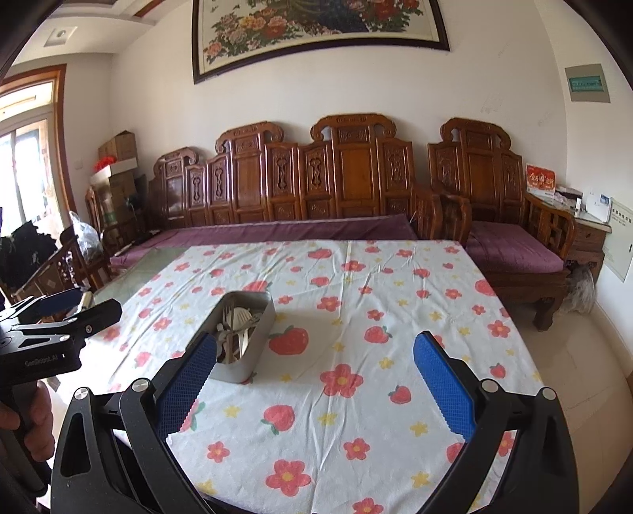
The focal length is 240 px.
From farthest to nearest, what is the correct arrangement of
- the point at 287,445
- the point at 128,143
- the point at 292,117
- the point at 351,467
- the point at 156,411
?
1. the point at 128,143
2. the point at 292,117
3. the point at 287,445
4. the point at 351,467
5. the point at 156,411

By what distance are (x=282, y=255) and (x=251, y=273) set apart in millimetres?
133

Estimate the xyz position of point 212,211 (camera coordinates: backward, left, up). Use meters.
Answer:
(-1.644, 0.749, 0.407)

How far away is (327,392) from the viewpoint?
0.350m

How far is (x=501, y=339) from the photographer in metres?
0.372

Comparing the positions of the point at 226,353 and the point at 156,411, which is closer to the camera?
the point at 156,411

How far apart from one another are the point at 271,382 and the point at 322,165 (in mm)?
1319

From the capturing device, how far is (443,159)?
1.223 meters

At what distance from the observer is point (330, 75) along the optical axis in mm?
1183

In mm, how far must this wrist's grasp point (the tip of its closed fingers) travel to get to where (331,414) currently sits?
260

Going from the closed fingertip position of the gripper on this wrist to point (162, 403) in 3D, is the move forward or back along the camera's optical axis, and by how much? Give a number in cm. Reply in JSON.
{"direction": "back", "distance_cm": 6.5}

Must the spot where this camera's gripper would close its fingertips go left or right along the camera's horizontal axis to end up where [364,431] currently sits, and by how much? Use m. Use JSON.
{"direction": "right", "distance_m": 0.068}

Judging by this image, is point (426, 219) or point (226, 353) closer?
point (226, 353)

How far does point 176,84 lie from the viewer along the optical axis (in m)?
1.318

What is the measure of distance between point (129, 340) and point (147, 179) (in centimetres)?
195.6

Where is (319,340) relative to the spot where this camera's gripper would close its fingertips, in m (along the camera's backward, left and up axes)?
(-0.327, -0.007, -0.106)

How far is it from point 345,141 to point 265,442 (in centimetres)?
148.0

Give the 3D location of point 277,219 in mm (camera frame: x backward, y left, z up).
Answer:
(-1562, 242, 309)

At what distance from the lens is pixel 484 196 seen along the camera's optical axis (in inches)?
47.20

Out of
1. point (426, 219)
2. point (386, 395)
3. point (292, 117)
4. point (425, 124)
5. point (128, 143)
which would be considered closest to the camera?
point (386, 395)

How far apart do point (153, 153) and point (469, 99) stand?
8.177 feet

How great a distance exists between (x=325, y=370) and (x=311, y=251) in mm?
479

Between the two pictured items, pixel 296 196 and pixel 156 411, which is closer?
pixel 156 411

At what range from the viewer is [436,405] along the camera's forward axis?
294mm

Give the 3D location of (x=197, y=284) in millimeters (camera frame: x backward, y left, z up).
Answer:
(-694, 364, -53)

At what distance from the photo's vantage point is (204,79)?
1.275 meters

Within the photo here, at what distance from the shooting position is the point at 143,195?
1.768 metres
